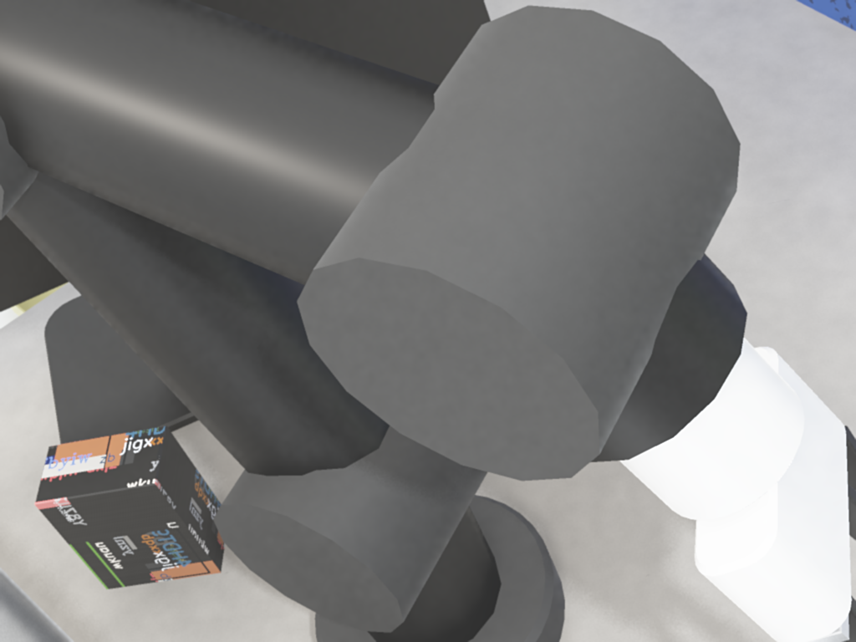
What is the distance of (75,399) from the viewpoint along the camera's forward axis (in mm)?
1095

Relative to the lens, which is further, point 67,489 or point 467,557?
point 67,489

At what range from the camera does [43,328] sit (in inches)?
46.22

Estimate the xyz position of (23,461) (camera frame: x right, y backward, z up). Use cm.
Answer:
(-28.7, -108.4, -10.0)

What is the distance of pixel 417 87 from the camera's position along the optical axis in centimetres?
51.5

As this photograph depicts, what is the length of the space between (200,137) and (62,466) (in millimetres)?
453

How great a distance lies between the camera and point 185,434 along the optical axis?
1053 millimetres

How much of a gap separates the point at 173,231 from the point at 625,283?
0.827 ft

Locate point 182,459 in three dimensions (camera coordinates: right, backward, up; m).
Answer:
(-0.150, -0.937, -0.085)

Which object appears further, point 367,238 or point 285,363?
point 285,363

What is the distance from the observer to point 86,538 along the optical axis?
939mm

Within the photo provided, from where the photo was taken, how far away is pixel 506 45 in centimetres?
49.9

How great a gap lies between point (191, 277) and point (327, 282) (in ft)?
0.653

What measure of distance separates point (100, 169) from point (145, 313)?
12.0cm

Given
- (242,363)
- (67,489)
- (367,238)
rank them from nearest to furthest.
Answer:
(367,238) → (242,363) → (67,489)

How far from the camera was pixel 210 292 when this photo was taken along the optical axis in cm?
66.6

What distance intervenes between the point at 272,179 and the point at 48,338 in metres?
0.681

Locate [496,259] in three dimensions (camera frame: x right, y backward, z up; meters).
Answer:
(0.020, -0.444, 0.018)

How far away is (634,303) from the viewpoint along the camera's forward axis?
0.468 metres

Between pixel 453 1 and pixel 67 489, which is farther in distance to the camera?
pixel 453 1

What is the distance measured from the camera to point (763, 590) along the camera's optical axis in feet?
1.775

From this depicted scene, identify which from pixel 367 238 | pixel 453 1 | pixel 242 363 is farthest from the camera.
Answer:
pixel 453 1
